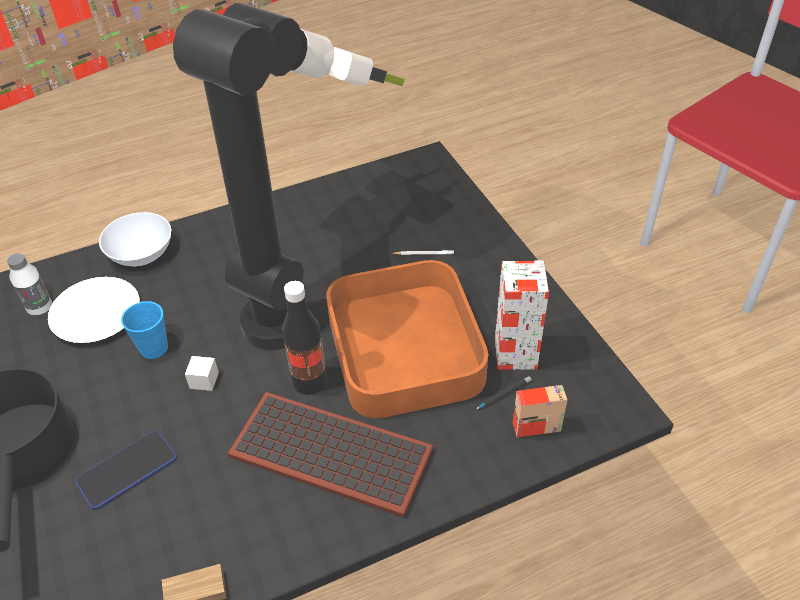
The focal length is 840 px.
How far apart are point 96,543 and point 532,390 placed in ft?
2.284

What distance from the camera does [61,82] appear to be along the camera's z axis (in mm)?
3381

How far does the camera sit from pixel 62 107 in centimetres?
328.7

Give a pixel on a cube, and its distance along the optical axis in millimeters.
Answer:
(201, 373), 1405 millimeters

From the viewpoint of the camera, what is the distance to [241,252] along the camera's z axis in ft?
4.471

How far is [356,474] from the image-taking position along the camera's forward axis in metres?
1.291

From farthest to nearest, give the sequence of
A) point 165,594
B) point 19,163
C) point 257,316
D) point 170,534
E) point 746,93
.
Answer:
point 19,163, point 746,93, point 257,316, point 170,534, point 165,594

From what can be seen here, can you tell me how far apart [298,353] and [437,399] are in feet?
0.794

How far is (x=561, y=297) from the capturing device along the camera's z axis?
1.558 metres

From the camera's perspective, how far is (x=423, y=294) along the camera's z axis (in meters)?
1.568

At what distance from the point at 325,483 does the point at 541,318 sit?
1.410 feet

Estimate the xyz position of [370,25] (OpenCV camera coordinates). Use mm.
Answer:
(-129, -1203, 3664)

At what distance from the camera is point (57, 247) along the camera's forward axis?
273.4 centimetres

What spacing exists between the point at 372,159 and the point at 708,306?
1260mm

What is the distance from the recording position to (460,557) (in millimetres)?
1967

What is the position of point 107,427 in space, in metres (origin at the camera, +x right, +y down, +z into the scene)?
(-0.484, 0.211, 1.383)

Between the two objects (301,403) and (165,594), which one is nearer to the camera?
(165,594)

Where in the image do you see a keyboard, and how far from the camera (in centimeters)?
[333,453], 132.2 centimeters

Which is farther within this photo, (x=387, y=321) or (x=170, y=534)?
(x=387, y=321)
